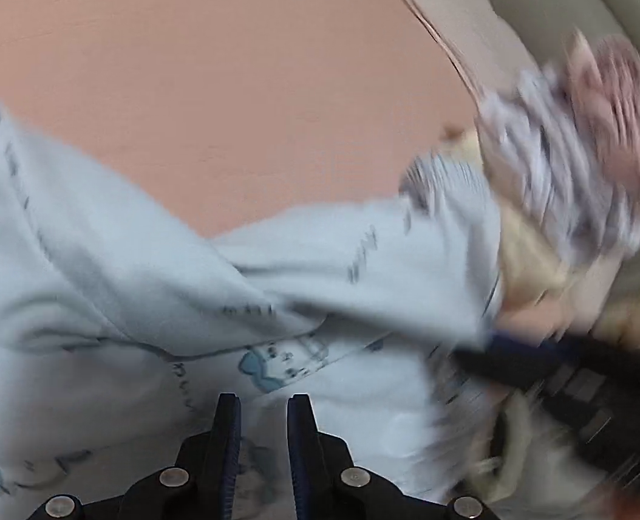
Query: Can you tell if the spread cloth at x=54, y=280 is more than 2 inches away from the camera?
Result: Yes
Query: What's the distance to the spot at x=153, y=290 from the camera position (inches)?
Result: 4.2
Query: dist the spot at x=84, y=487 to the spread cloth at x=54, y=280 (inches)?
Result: 2.8
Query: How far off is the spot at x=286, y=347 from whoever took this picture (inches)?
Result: 5.3
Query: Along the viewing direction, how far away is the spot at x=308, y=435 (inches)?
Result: 3.7
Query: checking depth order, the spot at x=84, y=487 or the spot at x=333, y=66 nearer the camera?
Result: spot at x=84, y=487
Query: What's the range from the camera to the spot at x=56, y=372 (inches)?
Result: 3.6
